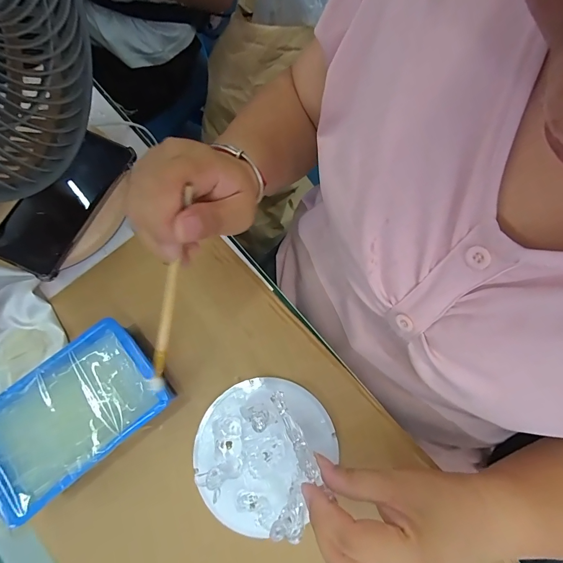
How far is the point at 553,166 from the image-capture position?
0.19 metres

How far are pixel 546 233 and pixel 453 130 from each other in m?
0.08

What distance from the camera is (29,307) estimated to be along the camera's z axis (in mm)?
333

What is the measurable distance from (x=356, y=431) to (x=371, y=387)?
0.07 m

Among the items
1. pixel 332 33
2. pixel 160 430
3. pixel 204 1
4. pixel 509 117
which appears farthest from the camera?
pixel 204 1

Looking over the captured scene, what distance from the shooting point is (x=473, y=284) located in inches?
8.53

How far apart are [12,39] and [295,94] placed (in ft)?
0.78

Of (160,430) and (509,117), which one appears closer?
(509,117)

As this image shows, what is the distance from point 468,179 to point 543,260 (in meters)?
0.06

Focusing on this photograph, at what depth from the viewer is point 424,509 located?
0.678 feet

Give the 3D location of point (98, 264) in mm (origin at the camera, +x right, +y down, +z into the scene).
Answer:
(-199, -19, 365)

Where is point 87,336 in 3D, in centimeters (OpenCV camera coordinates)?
(-16.9, 4.8, 29.3)

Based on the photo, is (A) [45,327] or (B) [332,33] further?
(A) [45,327]

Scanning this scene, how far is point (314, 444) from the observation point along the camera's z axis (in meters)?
0.31

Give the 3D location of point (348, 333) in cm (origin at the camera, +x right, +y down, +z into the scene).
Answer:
(7.4, 5.8, 37.5)

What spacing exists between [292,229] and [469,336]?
0.34 m

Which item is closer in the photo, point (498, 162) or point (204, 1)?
point (498, 162)

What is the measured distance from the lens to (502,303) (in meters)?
0.20

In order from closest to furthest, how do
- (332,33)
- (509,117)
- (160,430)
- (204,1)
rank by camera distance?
(509,117) → (332,33) → (160,430) → (204,1)

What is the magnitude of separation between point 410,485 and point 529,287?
14.5 centimetres

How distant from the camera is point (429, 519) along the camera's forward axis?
7.94 inches

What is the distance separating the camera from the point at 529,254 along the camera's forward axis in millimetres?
183

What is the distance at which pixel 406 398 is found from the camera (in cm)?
38.2
